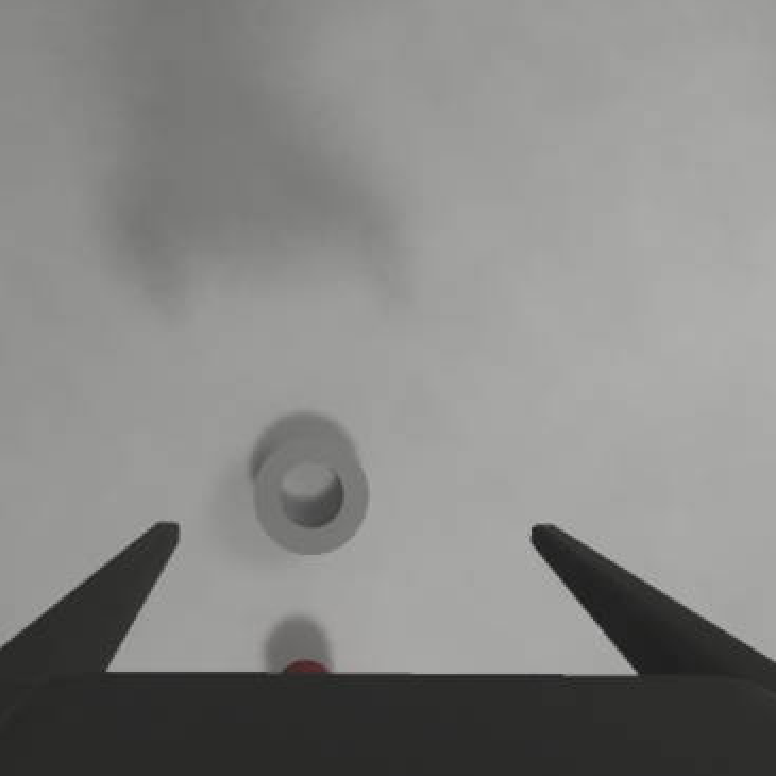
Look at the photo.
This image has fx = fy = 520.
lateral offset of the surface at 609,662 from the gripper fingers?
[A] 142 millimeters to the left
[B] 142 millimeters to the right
B
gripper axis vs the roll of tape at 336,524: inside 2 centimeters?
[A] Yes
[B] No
B
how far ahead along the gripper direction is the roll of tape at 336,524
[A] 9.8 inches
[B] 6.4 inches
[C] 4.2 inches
C
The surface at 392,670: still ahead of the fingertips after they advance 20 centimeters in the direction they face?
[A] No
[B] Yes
A
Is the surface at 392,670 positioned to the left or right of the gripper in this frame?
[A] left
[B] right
B
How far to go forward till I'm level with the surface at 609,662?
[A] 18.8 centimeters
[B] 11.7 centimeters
B
